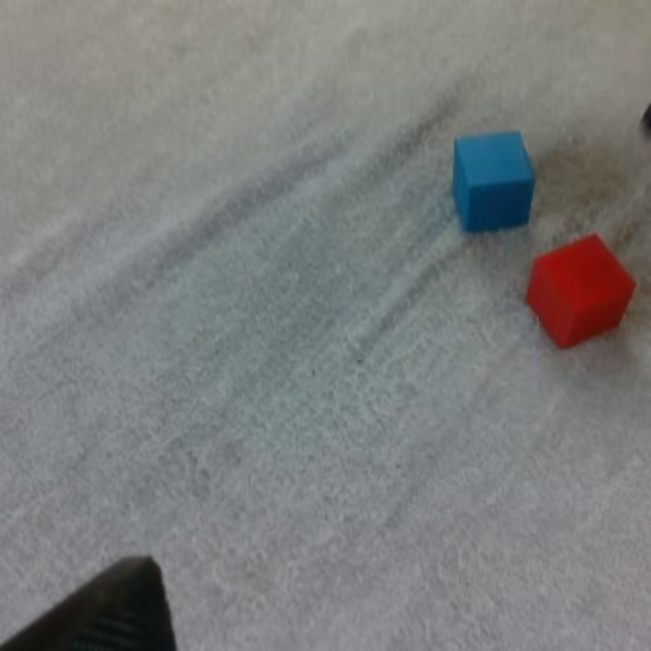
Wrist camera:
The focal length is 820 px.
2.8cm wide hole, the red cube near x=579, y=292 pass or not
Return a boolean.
False

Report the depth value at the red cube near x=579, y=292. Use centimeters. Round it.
41cm.

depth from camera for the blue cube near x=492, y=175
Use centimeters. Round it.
46cm.

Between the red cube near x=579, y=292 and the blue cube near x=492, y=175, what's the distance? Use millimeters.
89mm.

